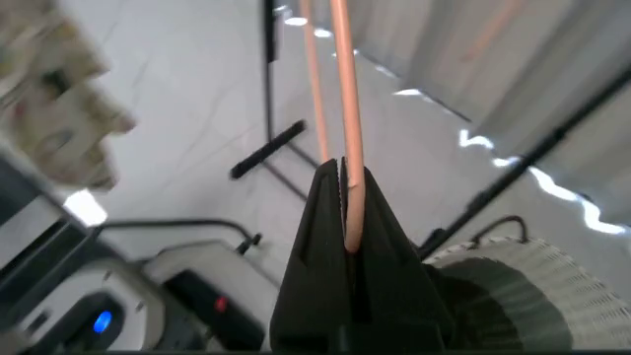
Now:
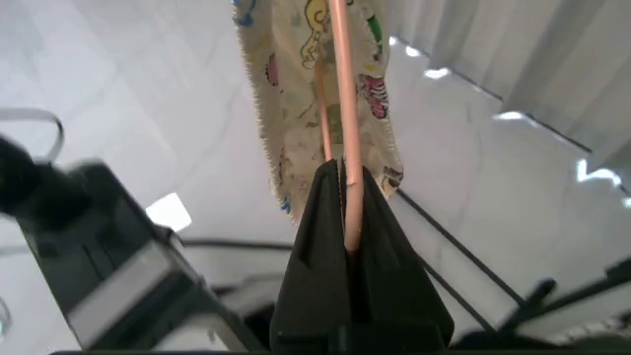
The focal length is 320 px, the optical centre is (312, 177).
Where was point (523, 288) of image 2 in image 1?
[421, 237]
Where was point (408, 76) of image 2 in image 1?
[320, 56]
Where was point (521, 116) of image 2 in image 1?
[416, 93]
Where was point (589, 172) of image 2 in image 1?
[469, 138]
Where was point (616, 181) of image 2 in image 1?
[489, 146]
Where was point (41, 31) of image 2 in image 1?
out of view
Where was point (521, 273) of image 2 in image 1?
[417, 226]
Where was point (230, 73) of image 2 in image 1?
[137, 49]
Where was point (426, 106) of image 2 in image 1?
[336, 83]
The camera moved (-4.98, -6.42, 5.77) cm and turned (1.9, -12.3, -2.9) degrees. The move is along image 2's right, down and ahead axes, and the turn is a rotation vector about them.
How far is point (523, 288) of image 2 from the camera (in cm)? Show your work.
Same point in image 1: (421, 237)
Lens distortion: small
Without the rotation = (421, 237) rotated by (-1.9, 12.3, 2.9) degrees = (502, 263)
Parallax in y = 263 − 288 = -25 px
Pixels from centre = 263 − 177 = 86 px
Depth = (focal length × move down − pixels from centre × move ahead) / parallax = (320 × (-6.42) − 86 × 5.77) / (-25) = (-2054.4 − 496.22) / (-25) = -2550.62 / (-25) = 102.0 cm
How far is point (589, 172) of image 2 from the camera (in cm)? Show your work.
Same point in image 1: (469, 138)
Lens distortion: too large to triangulate
Depth ≈ 118.0 cm
